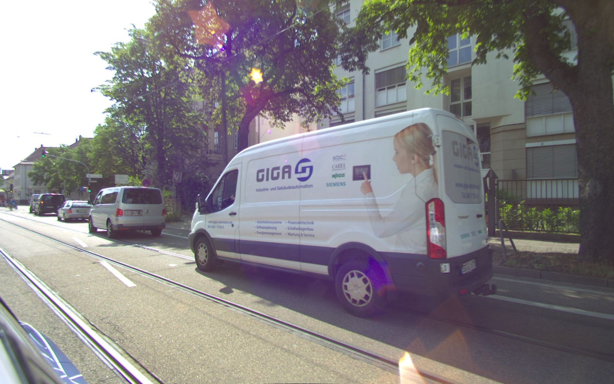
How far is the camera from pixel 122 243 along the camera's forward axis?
11.1 m

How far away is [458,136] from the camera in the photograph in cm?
331

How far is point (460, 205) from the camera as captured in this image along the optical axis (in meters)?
3.29

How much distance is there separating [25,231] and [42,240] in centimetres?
468

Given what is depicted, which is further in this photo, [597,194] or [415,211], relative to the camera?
[597,194]

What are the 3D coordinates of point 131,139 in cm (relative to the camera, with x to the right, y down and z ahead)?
(-2399, -703, 4487)

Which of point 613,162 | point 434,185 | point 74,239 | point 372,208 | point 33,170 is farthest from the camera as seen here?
point 33,170

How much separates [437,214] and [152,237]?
12173 mm

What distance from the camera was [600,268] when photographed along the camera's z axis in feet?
20.3

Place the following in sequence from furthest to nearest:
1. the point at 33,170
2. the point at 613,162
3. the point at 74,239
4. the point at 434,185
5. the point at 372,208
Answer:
the point at 33,170
the point at 74,239
the point at 613,162
the point at 372,208
the point at 434,185

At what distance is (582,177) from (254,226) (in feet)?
21.8

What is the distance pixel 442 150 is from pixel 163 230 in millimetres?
11520

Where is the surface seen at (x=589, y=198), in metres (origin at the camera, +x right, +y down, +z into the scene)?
(5.75, 0.15, 6.38)

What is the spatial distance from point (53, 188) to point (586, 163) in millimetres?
90005

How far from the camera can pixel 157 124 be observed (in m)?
19.8

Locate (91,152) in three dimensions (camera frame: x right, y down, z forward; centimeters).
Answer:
(-3353, -598, 5076)

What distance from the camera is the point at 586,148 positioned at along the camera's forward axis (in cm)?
643

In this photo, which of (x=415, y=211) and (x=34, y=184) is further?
(x=34, y=184)

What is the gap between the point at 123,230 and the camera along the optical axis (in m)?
11.4

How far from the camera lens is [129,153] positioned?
45.4 m

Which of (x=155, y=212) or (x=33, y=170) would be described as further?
(x=33, y=170)

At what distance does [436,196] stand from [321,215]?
154cm

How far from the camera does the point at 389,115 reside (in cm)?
385
